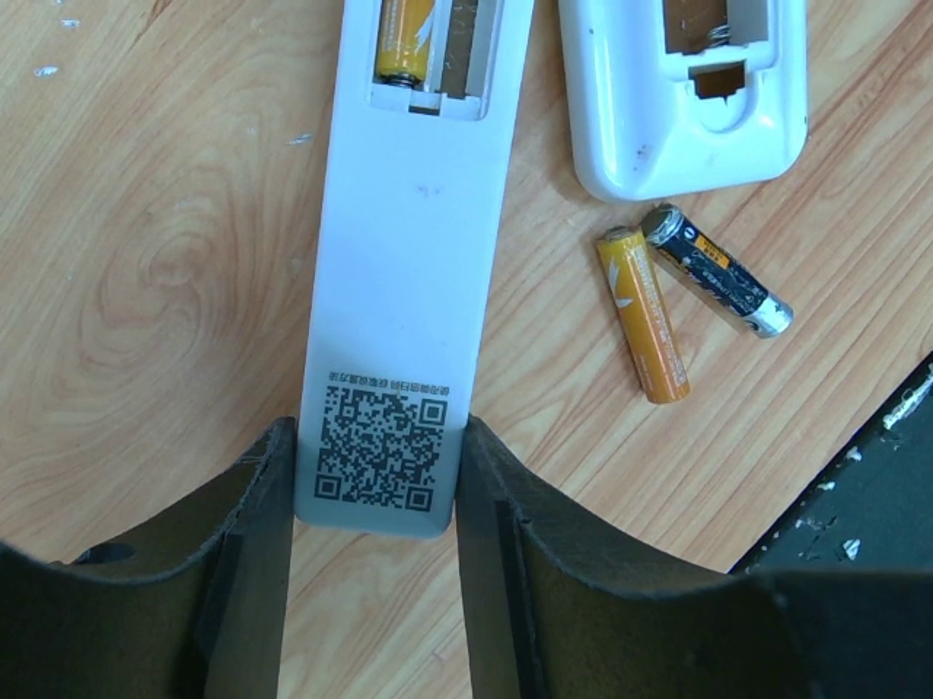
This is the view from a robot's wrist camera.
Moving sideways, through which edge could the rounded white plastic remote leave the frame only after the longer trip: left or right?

left

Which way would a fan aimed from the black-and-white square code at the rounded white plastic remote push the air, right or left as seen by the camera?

right

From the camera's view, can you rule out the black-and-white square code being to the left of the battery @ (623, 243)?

no

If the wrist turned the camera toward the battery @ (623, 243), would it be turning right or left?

right

